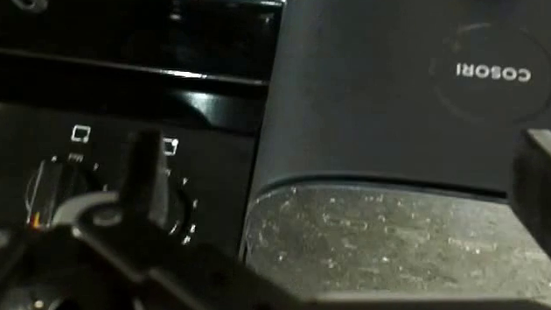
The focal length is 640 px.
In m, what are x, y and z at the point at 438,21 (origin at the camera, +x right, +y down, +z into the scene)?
(0.087, -0.072, 0.347)

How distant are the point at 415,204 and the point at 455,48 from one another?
8.6 centimetres

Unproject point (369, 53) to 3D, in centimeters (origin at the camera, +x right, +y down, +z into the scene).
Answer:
(5.1, -5.5, 35.0)

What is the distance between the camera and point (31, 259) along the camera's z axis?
10.7 centimetres

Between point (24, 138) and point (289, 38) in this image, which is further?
point (24, 138)

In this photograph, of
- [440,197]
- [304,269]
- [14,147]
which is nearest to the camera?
[440,197]

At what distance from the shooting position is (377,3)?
363mm

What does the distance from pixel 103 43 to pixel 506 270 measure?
0.374 meters

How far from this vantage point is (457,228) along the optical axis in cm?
32.7

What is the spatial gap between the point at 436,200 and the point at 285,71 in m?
0.125

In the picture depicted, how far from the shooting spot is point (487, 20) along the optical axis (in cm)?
34.1

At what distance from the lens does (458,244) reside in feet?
1.129

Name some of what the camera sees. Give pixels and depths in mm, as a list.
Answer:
- black air fryer [491,22]: 340 mm

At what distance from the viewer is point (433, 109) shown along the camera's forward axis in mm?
325

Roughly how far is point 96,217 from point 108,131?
39.7 cm

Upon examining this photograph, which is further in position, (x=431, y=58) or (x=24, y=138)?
(x=24, y=138)

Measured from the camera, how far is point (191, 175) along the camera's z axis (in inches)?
18.89

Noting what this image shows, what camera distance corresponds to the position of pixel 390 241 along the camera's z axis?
14.21 inches
